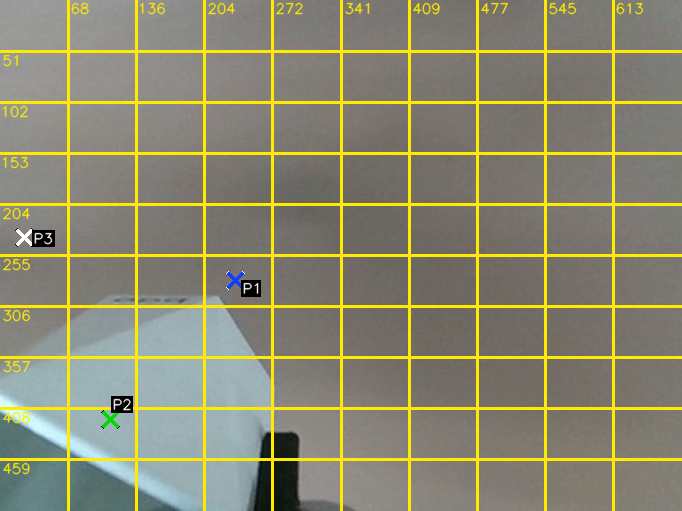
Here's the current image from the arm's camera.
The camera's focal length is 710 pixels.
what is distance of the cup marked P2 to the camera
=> Approximately 13.4 centimetres.
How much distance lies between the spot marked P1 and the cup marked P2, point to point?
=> Approximately 35.9 centimetres.
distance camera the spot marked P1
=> Approximately 49.2 centimetres.
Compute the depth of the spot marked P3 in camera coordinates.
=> Approximately 55.4 centimetres.
